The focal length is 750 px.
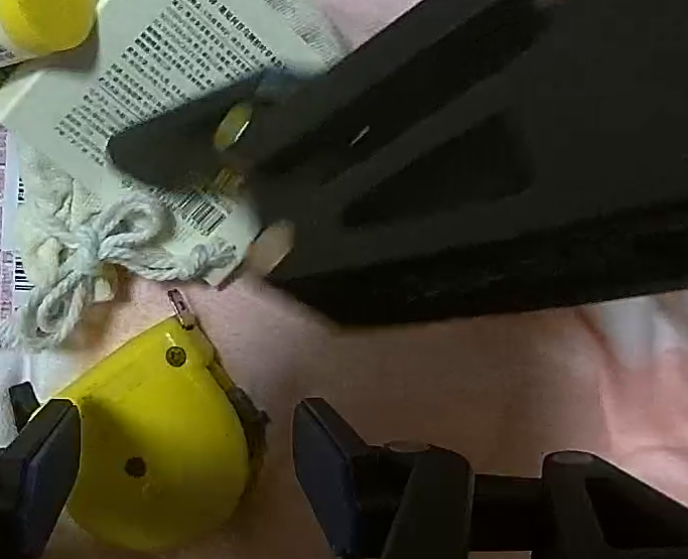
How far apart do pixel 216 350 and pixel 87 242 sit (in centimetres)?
4.1

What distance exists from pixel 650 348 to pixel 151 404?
0.131 meters

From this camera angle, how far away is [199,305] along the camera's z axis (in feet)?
0.573

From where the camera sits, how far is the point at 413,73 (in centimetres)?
9.7

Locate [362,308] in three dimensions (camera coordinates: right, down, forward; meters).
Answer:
(0.003, 0.004, 0.104)

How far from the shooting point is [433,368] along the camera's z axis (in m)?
0.183

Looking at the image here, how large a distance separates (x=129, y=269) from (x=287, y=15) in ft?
0.230

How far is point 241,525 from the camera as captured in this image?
180mm

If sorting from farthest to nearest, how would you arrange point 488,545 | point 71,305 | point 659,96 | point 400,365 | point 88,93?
point 400,365
point 71,305
point 88,93
point 488,545
point 659,96

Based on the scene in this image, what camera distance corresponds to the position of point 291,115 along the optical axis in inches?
4.22

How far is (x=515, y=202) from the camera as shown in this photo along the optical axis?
2.98 inches

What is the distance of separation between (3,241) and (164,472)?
6.7 centimetres

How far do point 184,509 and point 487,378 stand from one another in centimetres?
8.0

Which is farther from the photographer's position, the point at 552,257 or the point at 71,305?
the point at 71,305

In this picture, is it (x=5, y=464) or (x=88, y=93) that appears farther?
(x=88, y=93)

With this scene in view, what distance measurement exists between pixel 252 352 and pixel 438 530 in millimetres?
97

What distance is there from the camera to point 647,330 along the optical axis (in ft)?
0.634

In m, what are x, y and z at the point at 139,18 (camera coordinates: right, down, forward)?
(-0.038, -0.050, 0.133)

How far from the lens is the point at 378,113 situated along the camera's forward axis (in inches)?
3.98

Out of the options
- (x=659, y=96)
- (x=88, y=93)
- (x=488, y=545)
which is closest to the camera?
(x=659, y=96)

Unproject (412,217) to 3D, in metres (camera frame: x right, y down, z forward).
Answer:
(0.008, -0.007, 0.087)

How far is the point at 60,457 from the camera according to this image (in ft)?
0.392

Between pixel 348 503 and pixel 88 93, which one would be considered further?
pixel 88 93
